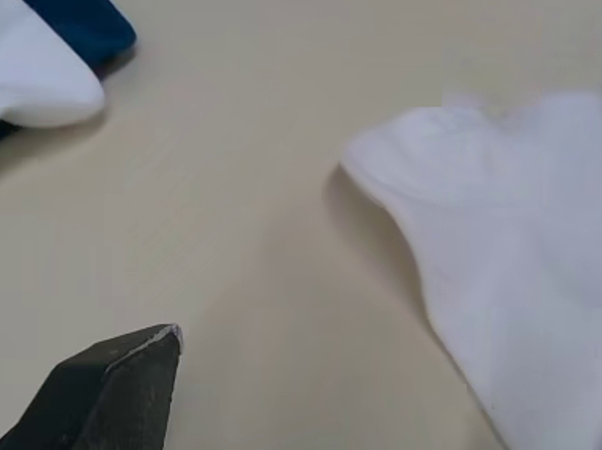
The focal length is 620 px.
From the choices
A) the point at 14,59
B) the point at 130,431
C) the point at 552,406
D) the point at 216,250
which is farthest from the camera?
the point at 14,59

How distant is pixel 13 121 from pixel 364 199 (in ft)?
0.368

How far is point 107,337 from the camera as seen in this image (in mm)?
158

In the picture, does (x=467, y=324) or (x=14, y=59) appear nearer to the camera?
(x=467, y=324)

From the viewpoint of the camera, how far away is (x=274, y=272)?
17.6 centimetres

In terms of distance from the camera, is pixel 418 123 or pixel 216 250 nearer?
pixel 216 250

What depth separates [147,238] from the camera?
0.183 m

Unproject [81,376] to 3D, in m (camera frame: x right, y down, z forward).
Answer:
(-0.026, 0.018, 0.074)

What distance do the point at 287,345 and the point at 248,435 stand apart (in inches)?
1.05

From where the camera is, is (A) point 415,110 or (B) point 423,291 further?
(A) point 415,110

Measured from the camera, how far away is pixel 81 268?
17.4cm

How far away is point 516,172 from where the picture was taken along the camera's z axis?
0.678 feet

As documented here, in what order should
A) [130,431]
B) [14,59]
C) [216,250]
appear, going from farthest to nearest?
[14,59], [216,250], [130,431]

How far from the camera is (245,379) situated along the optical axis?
15.1cm

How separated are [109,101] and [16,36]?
0.129 ft

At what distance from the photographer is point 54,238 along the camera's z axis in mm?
182

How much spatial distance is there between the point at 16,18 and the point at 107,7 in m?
0.032

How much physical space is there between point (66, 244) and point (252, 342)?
0.204ft

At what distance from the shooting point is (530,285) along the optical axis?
6.78 inches

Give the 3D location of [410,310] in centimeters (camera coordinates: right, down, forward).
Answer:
(2.9, 2.3, 16.6)

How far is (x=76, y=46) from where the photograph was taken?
23.5 centimetres

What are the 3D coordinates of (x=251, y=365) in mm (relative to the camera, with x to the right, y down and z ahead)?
(-12, 35, 153)

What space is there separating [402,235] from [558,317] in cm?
5.0
